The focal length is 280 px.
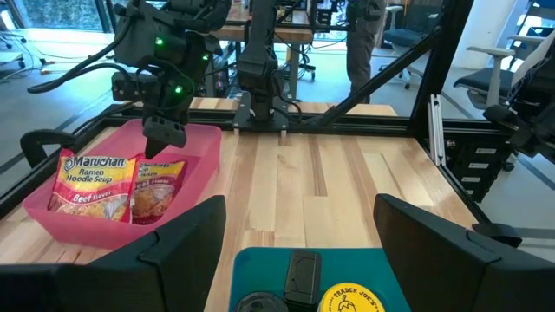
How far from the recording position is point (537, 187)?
1.843 metres

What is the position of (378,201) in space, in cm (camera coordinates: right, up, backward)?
(3.8, -1.6, -10.6)

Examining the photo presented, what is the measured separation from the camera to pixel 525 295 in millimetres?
50

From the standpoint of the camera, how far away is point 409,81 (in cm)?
330.2

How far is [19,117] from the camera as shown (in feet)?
8.066

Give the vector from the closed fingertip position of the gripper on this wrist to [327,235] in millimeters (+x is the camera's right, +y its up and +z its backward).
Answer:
(59, -92, -296)

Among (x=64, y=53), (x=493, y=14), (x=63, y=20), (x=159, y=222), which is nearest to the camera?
(x=159, y=222)

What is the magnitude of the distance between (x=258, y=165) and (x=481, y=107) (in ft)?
6.493

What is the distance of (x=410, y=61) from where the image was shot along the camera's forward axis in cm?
55.9

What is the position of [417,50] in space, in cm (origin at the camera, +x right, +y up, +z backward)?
(27.2, 21.3, -54.9)

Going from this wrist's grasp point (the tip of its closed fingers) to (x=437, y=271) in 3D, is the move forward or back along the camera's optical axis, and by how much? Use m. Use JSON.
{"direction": "back", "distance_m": 0.037}

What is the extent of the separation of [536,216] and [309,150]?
5.923ft

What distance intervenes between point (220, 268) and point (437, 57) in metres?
0.552

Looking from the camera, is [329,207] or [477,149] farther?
[477,149]

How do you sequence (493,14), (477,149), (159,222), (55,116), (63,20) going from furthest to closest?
(63,20) → (493,14) → (55,116) → (477,149) → (159,222)

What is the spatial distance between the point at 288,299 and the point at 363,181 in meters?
0.322

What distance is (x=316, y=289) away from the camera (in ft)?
0.812

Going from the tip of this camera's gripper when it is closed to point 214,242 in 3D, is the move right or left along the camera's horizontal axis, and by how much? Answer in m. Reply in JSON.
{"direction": "left", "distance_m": 0.031}

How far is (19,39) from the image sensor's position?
12.733ft

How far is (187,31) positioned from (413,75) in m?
3.537

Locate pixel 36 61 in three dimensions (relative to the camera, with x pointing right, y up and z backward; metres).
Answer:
(-3.057, 1.231, -3.506)

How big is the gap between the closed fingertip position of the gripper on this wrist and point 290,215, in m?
0.335

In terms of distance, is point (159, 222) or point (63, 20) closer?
point (159, 222)

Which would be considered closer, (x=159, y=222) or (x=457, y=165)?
(x=159, y=222)

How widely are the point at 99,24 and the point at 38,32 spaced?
3.108 feet

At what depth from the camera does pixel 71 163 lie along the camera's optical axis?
1.280 feet

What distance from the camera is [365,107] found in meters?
0.770
